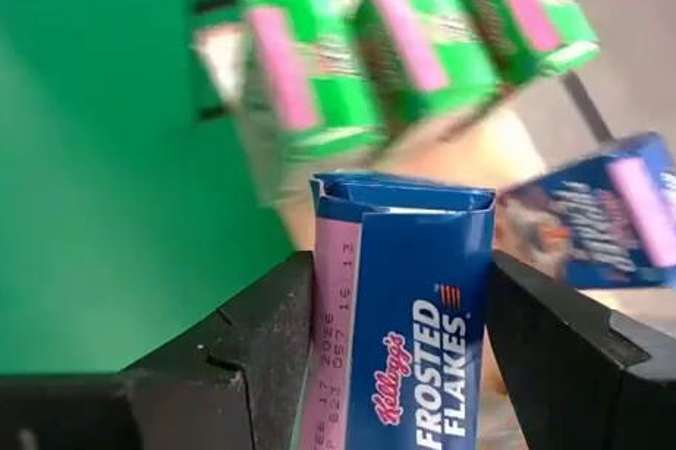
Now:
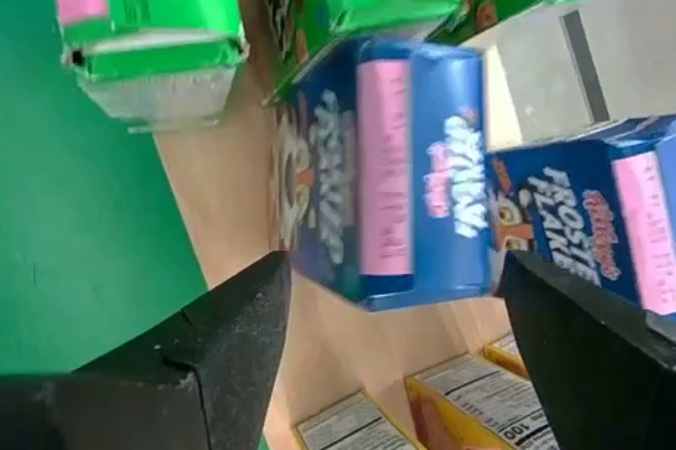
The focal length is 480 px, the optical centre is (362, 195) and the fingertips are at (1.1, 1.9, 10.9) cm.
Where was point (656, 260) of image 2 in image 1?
[659, 228]
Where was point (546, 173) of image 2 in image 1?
[567, 185]
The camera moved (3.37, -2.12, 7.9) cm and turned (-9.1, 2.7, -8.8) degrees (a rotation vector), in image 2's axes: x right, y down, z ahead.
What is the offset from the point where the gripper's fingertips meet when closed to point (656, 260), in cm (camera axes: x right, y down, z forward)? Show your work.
Same point in image 1: (659, 228)
Lens distortion: small
Corrected for the turn = (659, 228) rotated by (9.1, -2.7, 8.8) degrees = (625, 194)
Parallax in y = 194 − 260 = -66 px
Pixels from centre = 194 − 195 = -1 px
Depth = (focal length × move down − pixels from centre × move ahead) ÷ parallax = (480 × (-2.12) − (-1) × 7.9) ÷ (-66) = (-1017.6 − (-7.9)) ÷ (-66) = -1009.7 ÷ (-66) = 15.3 cm
Right of the camera = (x − centre x) × depth ÷ focal length = (656 − 362) × 15.3 ÷ 480 = 9.4 cm
Down from the camera = (y − centre y) × depth ÷ focal length = (260 − 195) × 15.3 ÷ 480 = 2.1 cm
Offset = (right, down, depth) − fingertips = (9.4, 2.1, 15.3) − (1.1, 1.9, 10.9) = (8.3, 0.2, 4.4) cm
Between the fingers? no
